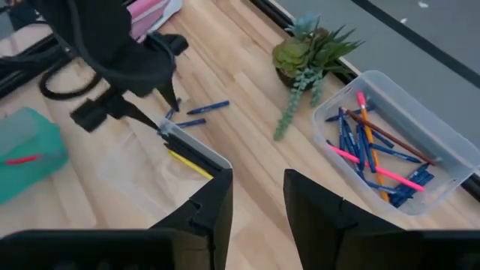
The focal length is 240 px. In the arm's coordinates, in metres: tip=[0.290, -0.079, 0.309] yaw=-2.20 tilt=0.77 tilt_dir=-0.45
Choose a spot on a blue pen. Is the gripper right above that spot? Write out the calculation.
Blue pen: at (215, 106)
Going straight down, the gripper lands at: (277, 221)
Error right in the image ≈ -0.109 m
Error up in the image ≈ 0.219 m
Image right, in the arm's axes = (cos(yaw), sin(yaw)) = (cos(-2.20), sin(-2.20)) = (-0.589, -0.808)
Image up, in the arm's axes = (-sin(yaw), cos(yaw)) = (0.808, -0.589)
Move = error right × image right + error up × image up = -0.109 × (-0.589, -0.808) + 0.219 × (0.808, -0.589) = (0.241, -0.041) m
Goal = tip + move = (0.290, -0.079) + (0.241, -0.041) = (0.531, -0.120) m
Length of the move = √(0.241² + (-0.041)²) = 0.244 m
Lined up (within 0.02 m)? 0.244 ≥ 0.02, so no
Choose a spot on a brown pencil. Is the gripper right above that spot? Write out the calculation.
Brown pencil: at (355, 117)
Going straight down, the gripper lands at: (277, 221)
Error right in the image ≈ 0.145 m
Error up in the image ≈ 0.169 m
Image right, in the arm's axes = (cos(yaw), sin(yaw)) = (cos(-2.20), sin(-2.20)) = (-0.589, -0.808)
Image up, in the arm's axes = (-sin(yaw), cos(yaw)) = (0.808, -0.589)
Move = error right × image right + error up × image up = 0.145 × (-0.589, -0.808) + 0.169 × (0.808, -0.589) = (0.051, -0.217) m
Goal = tip + move = (0.290, -0.079) + (0.051, -0.217) = (0.341, -0.296) m
Length of the move = √(0.051² + (-0.217)²) = 0.223 m
Lined up (within 0.02 m)? 0.223 ≥ 0.02, so no
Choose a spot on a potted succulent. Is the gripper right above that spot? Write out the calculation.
Potted succulent: at (305, 55)
Going straight down, the gripper lands at: (277, 221)
Error right in the image ≈ 0.066 m
Error up in the image ≈ 0.263 m
Image right, in the arm's axes = (cos(yaw), sin(yaw)) = (cos(-2.20), sin(-2.20)) = (-0.589, -0.808)
Image up, in the arm's axes = (-sin(yaw), cos(yaw)) = (0.808, -0.589)
Move = error right × image right + error up × image up = 0.066 × (-0.589, -0.808) + 0.263 × (0.808, -0.589) = (0.174, -0.208) m
Goal = tip + move = (0.290, -0.079) + (0.174, -0.208) = (0.464, -0.287) m
Length of the move = √(0.174² + (-0.208)²) = 0.271 m
Lined up (within 0.02 m)? 0.271 ≥ 0.02, so no
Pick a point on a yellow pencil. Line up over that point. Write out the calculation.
Yellow pencil: at (187, 162)
Going straight down, the gripper lands at: (277, 221)
Error right in the image ≈ -0.155 m
Error up in the image ≈ 0.102 m
Image right, in the arm's axes = (cos(yaw), sin(yaw)) = (cos(-2.20), sin(-2.20)) = (-0.589, -0.808)
Image up, in the arm's axes = (-sin(yaw), cos(yaw)) = (0.808, -0.589)
Move = error right × image right + error up × image up = -0.155 × (-0.589, -0.808) + 0.102 × (0.808, -0.589) = (0.174, 0.065) m
Goal = tip + move = (0.290, -0.079) + (0.174, 0.065) = (0.464, -0.014) m
Length of the move = √(0.174² + 0.065²) = 0.186 m
Lined up before the move (within 0.02 m)? 0.186 ≥ 0.02, so no
